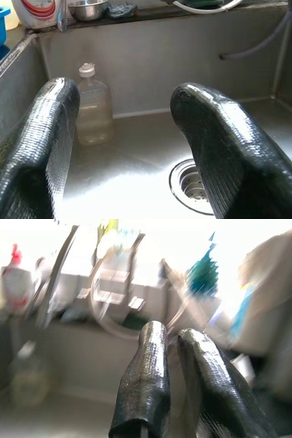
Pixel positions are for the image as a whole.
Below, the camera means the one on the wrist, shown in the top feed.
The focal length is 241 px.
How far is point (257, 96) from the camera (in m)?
0.585
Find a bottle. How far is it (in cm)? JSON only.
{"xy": [92, 109], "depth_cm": 48.5}
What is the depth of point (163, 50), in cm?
52.3
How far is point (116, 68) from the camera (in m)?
0.531
